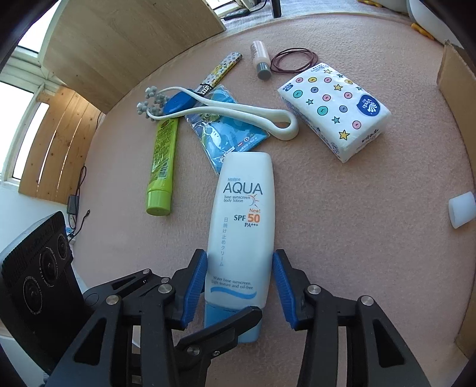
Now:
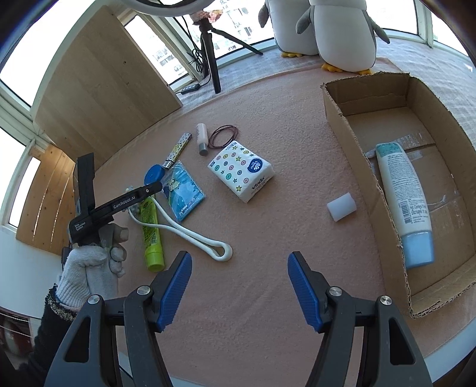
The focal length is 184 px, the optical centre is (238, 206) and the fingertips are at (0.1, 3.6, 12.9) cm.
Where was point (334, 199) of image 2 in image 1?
[457, 196]
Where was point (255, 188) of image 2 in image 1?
[364, 142]
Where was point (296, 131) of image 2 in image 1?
[403, 81]
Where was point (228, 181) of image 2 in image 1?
[321, 119]
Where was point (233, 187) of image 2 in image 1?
[331, 130]
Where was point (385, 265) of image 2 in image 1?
out of view
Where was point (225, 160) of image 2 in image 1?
[313, 84]
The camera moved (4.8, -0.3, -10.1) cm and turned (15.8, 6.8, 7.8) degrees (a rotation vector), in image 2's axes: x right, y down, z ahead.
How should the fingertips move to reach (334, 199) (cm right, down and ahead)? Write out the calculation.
Match in image 1: (457, 196)
Lens distortion: too large to triangulate
Estimated depth ≈ 17.9 cm
Right of the camera ≈ 10.3 cm
Down from the camera ≈ -0.7 cm
From the fingertips = (right, down, depth) − fingertips = (10.3, -0.7, 17.9) − (0.1, 3.6, 12.9) = (10.2, -4.3, 5.0) cm
Between the fingers? no
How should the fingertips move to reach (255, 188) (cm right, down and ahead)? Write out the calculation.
Match in image 1: (364, 142)
Lens distortion: too large to triangulate
Estimated depth ≈ 21.7 cm
Right of the camera = (x − centre x) × depth ÷ focal length = (255 − 238) × 21.7 ÷ 184 = 2.0 cm
Down from the camera = (y − centre y) × depth ÷ focal length = (188 − 206) × 21.7 ÷ 184 = -2.1 cm
From the fingertips = (right, down, depth) − fingertips = (2.0, -2.1, 21.7) − (0.1, 3.6, 12.9) = (1.9, -5.7, 8.8) cm
Between the fingers? no
